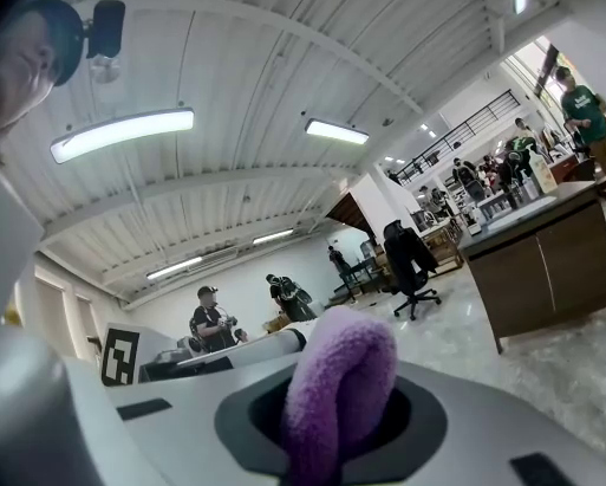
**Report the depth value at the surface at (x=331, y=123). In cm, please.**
~206.5 cm

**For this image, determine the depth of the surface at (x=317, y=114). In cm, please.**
~219.6 cm

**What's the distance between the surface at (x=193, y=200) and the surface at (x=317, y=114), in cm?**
~216.9 cm

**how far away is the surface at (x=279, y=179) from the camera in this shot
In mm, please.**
~3035 mm

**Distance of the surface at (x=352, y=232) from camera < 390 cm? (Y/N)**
N

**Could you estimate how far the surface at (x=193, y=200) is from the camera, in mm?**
~2621 mm

